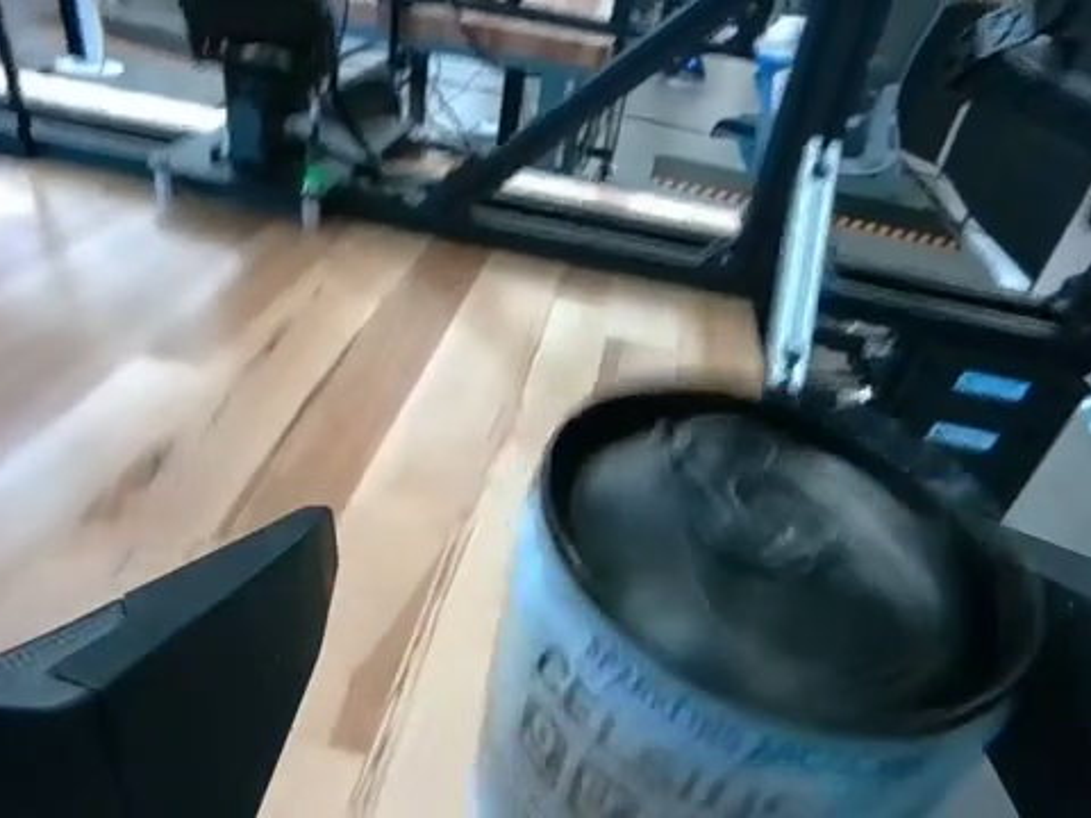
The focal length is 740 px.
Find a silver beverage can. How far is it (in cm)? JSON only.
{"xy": [669, 716], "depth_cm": 6.9}
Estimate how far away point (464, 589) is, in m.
0.27
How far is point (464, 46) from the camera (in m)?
1.41
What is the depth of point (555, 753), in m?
0.08
